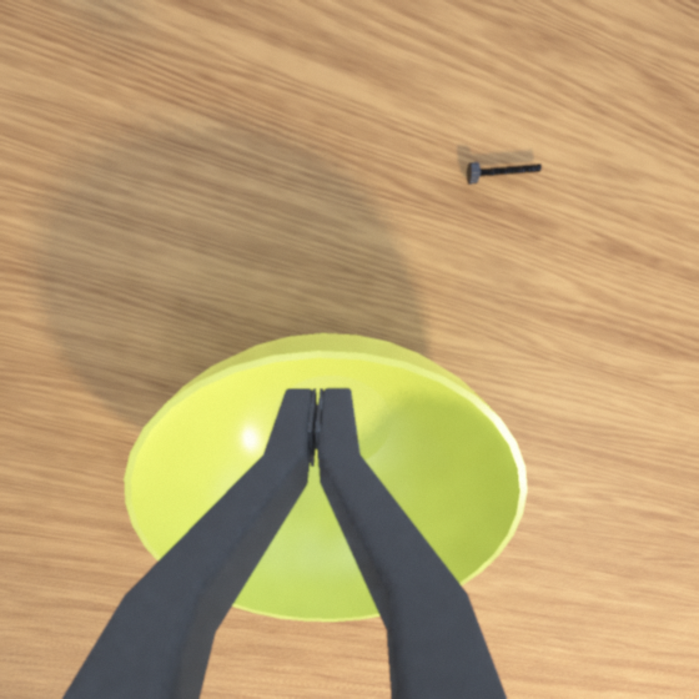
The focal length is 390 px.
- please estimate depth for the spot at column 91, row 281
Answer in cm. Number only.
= 21
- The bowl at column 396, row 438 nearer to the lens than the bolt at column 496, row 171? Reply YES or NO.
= NO
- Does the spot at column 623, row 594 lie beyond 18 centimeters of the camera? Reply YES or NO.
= YES
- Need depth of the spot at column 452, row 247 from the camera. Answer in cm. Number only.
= 20
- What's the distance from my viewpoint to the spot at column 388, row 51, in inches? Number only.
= 6
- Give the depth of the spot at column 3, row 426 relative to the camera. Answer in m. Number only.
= 0.25
